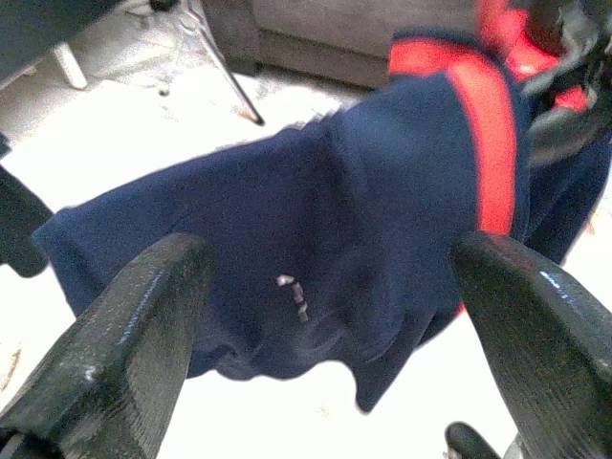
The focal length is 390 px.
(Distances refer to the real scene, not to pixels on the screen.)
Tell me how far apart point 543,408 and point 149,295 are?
7.2 cm

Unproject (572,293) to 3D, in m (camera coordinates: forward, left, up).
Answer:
(0.067, -0.046, -0.011)

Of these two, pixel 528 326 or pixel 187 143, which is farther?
pixel 187 143

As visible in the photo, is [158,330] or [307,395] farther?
[307,395]

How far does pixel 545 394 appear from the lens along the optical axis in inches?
2.64

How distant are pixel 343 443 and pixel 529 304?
0.78 meters

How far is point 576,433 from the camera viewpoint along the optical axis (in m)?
0.06

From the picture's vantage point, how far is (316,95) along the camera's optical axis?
1221mm

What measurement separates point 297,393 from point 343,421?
0.10m

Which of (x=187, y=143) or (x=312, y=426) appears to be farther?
(x=187, y=143)

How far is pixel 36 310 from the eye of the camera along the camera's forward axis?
2.789 ft

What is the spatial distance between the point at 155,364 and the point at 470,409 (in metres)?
0.86

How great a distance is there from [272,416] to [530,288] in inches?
30.95

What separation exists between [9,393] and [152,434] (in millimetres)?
939

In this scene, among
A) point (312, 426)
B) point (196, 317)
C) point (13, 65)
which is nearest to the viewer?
point (196, 317)

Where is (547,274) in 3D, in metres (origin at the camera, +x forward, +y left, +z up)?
(0.072, -0.045, -0.008)

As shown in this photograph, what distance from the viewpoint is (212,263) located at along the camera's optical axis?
0.330 ft

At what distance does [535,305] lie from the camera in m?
0.07

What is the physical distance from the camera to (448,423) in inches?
30.10

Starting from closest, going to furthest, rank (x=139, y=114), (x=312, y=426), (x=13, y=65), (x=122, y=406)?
(x=122, y=406)
(x=312, y=426)
(x=13, y=65)
(x=139, y=114)

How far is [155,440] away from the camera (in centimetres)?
7.1

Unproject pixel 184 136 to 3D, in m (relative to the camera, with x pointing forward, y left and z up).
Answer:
(1.116, 0.361, 0.274)

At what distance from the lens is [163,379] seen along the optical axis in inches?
2.79
